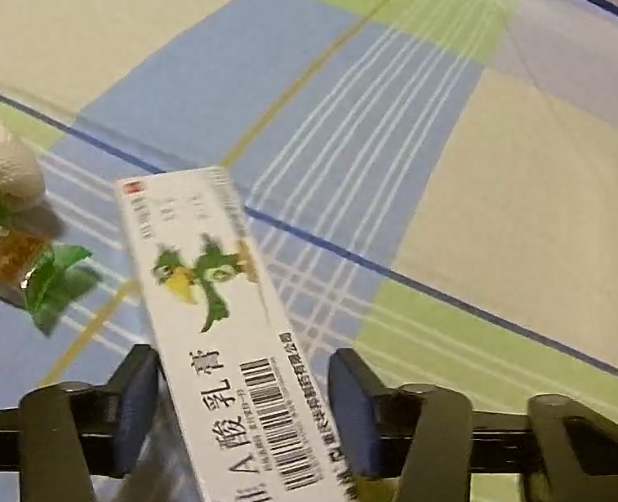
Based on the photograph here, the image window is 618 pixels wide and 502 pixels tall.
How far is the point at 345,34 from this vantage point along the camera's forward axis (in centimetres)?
32.8

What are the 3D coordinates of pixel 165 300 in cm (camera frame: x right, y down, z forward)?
(-3.7, 1.3, 15.8)

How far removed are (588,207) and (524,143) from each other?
0.155ft

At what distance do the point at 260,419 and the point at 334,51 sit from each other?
0.23 metres

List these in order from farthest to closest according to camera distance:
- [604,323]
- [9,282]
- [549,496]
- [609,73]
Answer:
[609,73], [604,323], [9,282], [549,496]

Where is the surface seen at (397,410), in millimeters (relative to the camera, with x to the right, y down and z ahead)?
(15, 27, 102)

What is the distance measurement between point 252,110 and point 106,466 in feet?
0.66

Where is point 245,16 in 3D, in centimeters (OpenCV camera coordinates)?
(-3.4, -12.9, 32.1)

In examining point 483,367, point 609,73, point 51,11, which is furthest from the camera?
point 609,73

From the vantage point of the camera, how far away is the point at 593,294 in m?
0.23

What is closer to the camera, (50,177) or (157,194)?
(157,194)

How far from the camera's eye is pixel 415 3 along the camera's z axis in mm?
371

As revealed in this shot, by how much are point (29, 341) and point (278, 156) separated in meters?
0.13

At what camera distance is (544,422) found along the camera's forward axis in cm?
8.5

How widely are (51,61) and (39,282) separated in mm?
141

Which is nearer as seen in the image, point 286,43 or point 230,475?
point 230,475

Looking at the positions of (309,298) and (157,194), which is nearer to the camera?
(157,194)

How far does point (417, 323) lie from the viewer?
21.0 centimetres

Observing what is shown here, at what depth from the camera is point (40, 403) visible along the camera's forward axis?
0.09m

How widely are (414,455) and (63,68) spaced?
256mm

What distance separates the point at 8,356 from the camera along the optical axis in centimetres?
17.1

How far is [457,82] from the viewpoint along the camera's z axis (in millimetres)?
317

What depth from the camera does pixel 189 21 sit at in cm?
31.0
